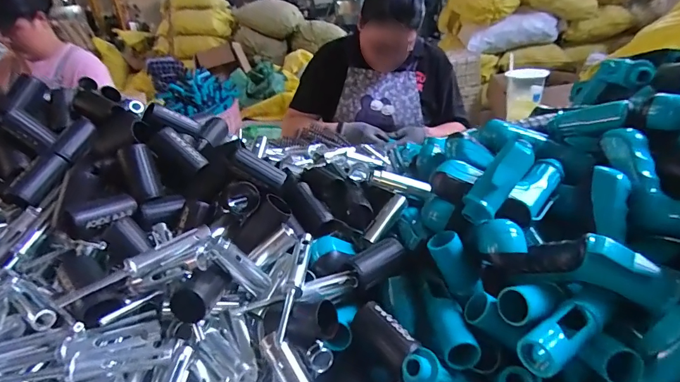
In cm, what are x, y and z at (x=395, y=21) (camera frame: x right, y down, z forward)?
(15.7, -48.1, 114.5)

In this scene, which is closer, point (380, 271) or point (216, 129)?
point (380, 271)

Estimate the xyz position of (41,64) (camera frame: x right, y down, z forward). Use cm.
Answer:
(-111.1, -47.2, 150.8)

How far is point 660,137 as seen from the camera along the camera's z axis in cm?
41.1

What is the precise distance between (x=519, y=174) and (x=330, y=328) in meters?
0.226

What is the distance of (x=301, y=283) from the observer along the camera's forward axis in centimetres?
37.6

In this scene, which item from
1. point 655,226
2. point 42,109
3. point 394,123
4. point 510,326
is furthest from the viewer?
point 394,123

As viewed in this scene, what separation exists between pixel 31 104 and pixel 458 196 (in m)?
0.550

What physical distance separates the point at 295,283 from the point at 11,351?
0.781ft

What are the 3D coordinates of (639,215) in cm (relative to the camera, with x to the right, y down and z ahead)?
(28.5, 2.4, 38.6)

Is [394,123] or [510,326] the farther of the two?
[394,123]

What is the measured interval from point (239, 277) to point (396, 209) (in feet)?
0.623

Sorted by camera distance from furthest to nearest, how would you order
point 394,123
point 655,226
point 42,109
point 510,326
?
point 394,123 > point 42,109 > point 655,226 > point 510,326

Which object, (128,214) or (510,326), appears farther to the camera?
(128,214)

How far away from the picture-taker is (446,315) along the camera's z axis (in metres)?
0.361

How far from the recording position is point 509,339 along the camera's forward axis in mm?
324

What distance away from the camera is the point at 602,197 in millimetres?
386

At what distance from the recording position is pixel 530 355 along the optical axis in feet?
0.964

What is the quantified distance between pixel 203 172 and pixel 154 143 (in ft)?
0.215

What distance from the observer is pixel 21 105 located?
523mm

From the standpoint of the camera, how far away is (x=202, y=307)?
0.338m

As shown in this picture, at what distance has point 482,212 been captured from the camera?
381 millimetres

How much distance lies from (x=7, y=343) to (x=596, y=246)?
0.481 metres
